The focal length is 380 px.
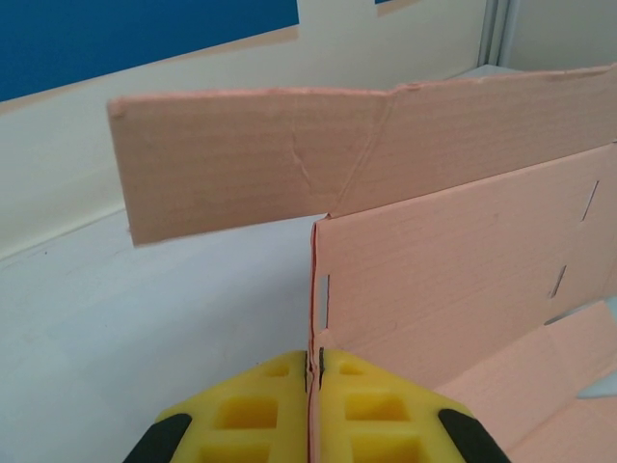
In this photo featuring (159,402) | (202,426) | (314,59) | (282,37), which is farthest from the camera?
(314,59)

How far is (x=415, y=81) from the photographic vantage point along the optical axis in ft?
2.023

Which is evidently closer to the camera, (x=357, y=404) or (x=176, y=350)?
(x=357, y=404)

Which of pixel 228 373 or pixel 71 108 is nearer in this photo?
pixel 228 373

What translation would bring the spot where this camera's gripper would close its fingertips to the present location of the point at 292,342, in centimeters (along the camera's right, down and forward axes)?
(-1.3, 4.0, 15.9)

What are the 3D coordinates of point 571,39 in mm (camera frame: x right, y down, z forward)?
(411, -301, 588)

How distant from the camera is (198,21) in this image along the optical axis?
397mm

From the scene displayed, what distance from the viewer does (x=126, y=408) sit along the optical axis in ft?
0.750

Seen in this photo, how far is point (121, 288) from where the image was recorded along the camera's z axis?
31.2 cm

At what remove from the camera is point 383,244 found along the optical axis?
10.2 cm

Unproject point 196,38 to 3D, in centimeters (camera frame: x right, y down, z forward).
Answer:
(-12.1, -20.6, 40.3)

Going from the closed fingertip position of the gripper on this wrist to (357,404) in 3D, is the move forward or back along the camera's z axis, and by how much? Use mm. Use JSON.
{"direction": "back", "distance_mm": 23}

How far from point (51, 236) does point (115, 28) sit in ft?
0.726

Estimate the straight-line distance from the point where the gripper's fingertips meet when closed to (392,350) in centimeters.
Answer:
3.9

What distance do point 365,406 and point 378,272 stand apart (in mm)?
41

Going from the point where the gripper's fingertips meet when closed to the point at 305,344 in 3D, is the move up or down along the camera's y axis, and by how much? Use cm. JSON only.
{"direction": "down", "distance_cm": 4.0}

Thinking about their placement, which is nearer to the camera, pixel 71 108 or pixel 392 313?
pixel 392 313

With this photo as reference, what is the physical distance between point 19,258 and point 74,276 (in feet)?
0.260

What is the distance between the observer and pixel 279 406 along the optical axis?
0.069m

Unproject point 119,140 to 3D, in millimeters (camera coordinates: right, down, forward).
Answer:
(-31, -15, 61)

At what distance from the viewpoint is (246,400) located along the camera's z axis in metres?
0.071

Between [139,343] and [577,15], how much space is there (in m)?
0.732

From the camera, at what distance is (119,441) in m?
0.213

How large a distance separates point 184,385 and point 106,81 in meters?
0.307

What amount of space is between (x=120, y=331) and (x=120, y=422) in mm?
73

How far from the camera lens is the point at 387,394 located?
70 mm

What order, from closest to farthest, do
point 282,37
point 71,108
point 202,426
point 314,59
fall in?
point 202,426 → point 71,108 → point 282,37 → point 314,59
